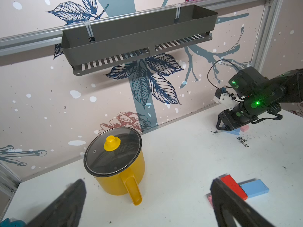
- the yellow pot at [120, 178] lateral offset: Left: 6.8 cm.
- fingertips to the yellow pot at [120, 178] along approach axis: 15.5 cm.
